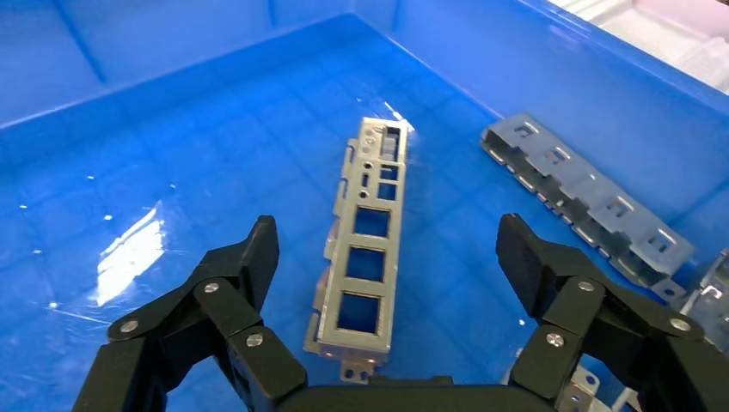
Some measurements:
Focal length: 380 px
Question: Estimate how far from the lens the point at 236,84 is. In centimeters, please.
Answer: 25.7 centimeters or so.

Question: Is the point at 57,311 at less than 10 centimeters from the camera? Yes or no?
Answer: no

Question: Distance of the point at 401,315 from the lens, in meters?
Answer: Roughly 0.170 meters.

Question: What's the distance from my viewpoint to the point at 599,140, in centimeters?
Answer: 20.4 centimeters, roughly.

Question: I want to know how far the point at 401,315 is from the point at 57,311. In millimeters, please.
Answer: ~154 millimeters

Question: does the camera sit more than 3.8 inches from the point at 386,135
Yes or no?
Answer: yes

